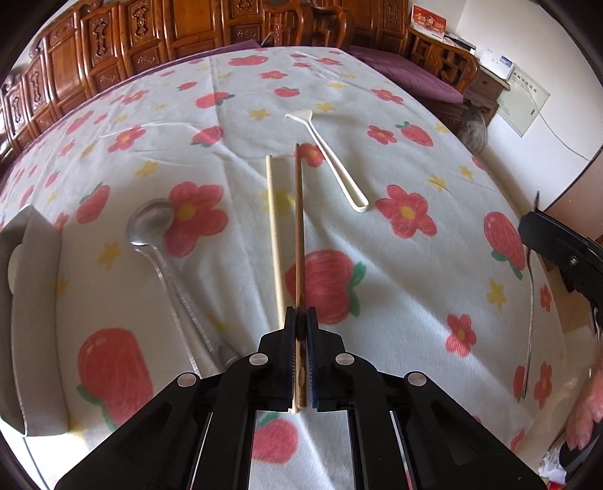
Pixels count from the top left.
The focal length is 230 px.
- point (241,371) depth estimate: 2.8 in
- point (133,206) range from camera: 6.3 in
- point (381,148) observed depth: 8.4 in
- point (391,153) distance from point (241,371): 9.1 in
